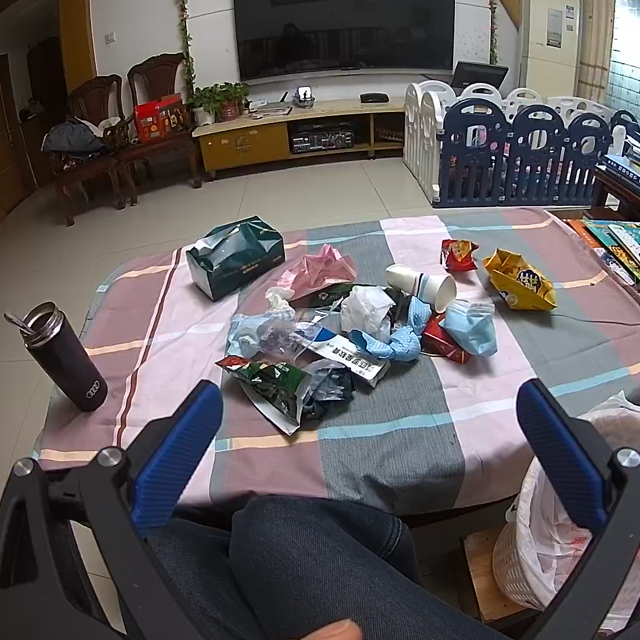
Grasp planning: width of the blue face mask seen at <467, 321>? Close to 71 mm.
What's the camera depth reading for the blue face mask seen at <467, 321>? Around 437 mm.
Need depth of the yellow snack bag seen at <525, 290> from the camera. The yellow snack bag seen at <525, 290> sits about 496 mm away.
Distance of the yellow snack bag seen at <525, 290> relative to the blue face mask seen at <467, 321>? Somewhere around 130 mm.
